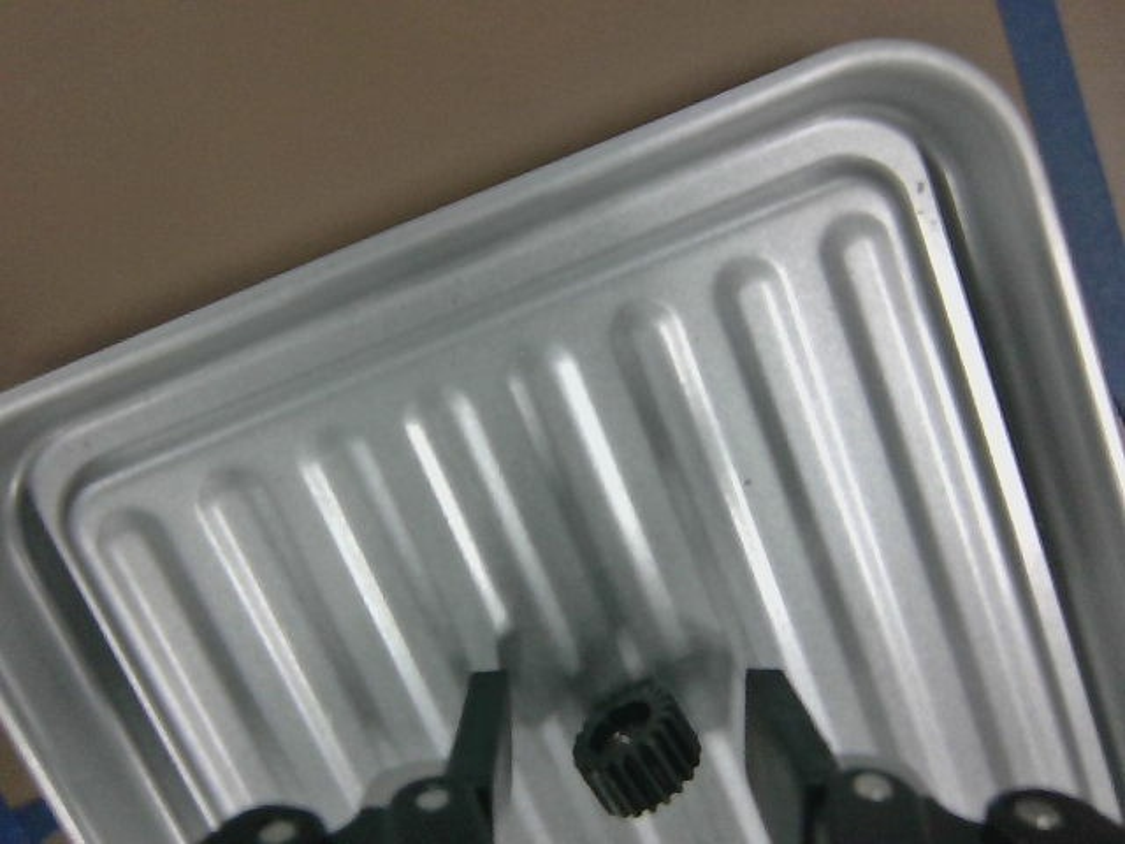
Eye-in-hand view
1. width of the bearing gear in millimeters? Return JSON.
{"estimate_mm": 21}
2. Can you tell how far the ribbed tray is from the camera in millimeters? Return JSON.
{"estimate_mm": 134}
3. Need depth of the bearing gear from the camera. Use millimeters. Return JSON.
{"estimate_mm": 141}
